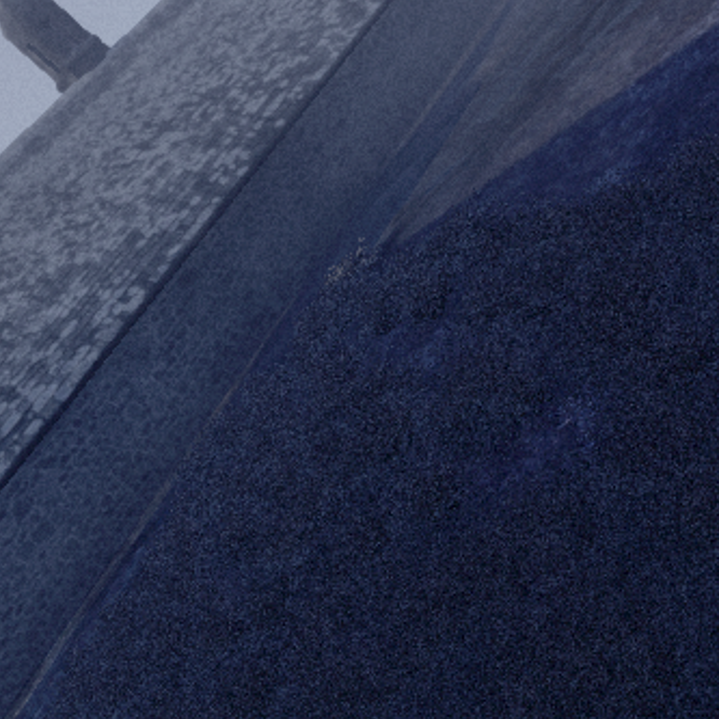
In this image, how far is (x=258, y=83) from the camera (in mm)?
20903

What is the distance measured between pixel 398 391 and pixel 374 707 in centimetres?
347

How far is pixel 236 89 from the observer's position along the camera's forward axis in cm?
2096

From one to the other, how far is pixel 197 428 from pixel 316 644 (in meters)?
11.6

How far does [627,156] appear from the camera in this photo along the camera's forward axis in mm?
7540

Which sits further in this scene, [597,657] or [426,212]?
[426,212]

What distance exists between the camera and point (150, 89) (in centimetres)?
2236

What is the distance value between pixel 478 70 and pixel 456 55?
5320 mm

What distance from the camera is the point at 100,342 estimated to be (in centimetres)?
1517

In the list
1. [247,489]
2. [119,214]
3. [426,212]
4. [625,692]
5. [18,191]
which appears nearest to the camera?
[625,692]

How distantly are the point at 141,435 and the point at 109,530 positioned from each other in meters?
2.24

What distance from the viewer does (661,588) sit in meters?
2.99

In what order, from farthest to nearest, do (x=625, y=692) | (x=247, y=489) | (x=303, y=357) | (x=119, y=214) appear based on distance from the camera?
(x=119, y=214) > (x=303, y=357) > (x=247, y=489) > (x=625, y=692)

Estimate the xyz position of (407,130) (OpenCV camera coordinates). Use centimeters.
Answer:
(127, -672, 2175)

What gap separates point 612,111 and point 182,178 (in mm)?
12581

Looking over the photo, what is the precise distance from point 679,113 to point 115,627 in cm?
906

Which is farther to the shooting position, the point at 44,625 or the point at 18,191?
the point at 18,191

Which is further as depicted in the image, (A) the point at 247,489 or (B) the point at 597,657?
(A) the point at 247,489

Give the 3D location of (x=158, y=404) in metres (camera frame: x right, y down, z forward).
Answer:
(-4.69, 1.08, 15.54)

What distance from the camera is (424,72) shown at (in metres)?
22.7

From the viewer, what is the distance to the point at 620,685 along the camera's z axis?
281cm

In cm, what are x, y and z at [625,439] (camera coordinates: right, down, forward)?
(147, 47, 405)

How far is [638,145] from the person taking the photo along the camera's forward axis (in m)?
7.52
